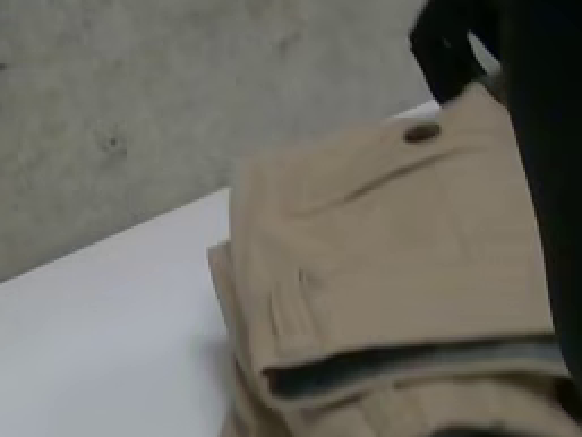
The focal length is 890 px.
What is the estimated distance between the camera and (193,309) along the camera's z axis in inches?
22.42

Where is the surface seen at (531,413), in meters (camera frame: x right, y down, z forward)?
(0.083, 0.069, 0.321)

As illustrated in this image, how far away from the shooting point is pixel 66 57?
0.744 m

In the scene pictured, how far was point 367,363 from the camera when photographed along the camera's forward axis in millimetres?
326

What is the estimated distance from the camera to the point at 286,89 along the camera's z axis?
885mm

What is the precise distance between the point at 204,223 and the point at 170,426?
0.335 metres

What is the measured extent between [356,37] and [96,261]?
37.1 centimetres

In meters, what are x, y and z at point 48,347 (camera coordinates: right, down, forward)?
(-0.158, 0.084, 0.563)

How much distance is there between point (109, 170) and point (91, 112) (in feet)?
0.177

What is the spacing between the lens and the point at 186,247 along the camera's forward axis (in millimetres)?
700

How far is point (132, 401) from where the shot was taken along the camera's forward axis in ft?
1.523

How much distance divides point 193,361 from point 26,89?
1.106 feet

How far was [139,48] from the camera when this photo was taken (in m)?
0.785

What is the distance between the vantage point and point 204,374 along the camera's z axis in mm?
476

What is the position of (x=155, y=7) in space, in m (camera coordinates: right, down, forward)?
(-0.120, -0.183, 0.789)

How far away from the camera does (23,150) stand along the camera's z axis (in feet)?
2.399
